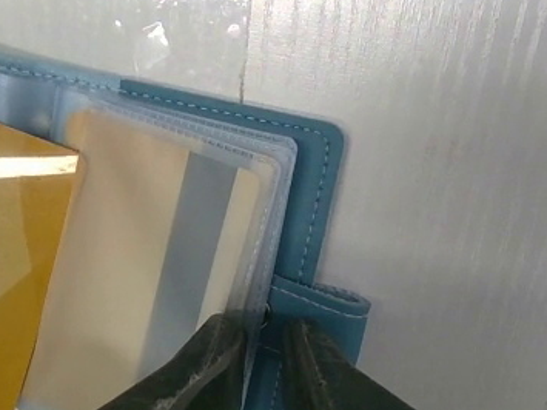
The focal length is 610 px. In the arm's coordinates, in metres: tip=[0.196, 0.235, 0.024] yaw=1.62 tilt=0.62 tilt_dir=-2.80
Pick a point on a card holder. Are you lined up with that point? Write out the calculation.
Card holder: pixel (26, 84)
Spot straight below the gripper: (265, 324)
Error right in the picture ≈ -0.062 m
Error up in the picture ≈ 0.059 m
Picture right, in the arm's axes = (cos(yaw), sin(yaw)) = (cos(1.62), sin(1.62)) = (-0.049, 0.999)
Picture up, in the arm's axes = (-sin(yaw), cos(yaw)) = (-0.999, -0.049)
Move = error right · picture right + error up · picture up = -0.062 · (-0.049, 0.999) + 0.059 · (-0.999, -0.049) = (-0.056, -0.065) m
Goal = tip + move = (0.196, 0.235) + (-0.056, -0.065) = (0.140, 0.170) m
Length of the move = √((-0.056)² + (-0.065)²) = 0.086 m
Lined up (within 0.02 m)? 0.086 ≥ 0.02, so no
